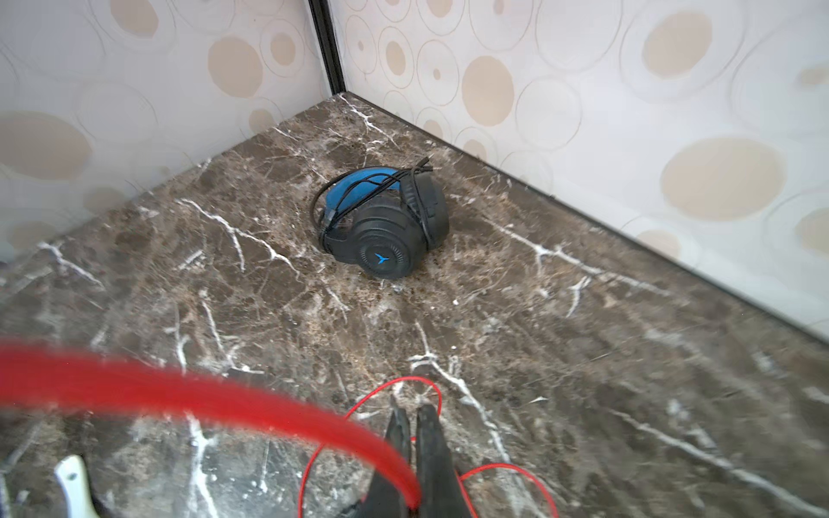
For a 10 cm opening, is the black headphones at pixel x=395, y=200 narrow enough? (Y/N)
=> N
